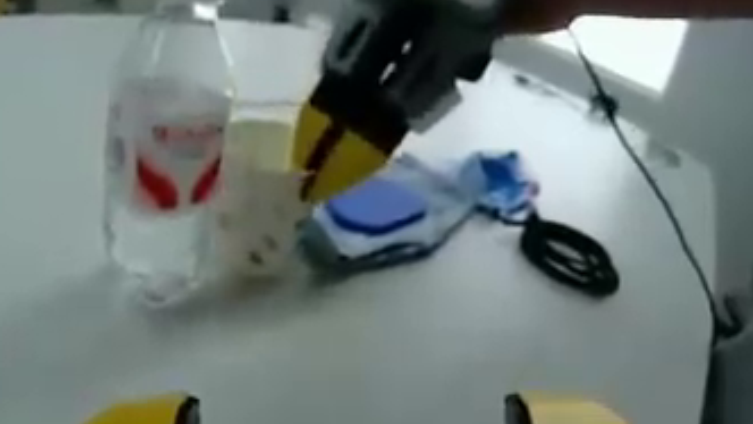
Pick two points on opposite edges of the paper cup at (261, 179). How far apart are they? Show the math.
Actual span: about 9.7 cm
Endpoints: (261, 119), (261, 277)
Span in pixels = 277 - 119 = 158 px
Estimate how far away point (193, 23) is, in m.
0.192
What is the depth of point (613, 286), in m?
0.393
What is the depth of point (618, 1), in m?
0.242
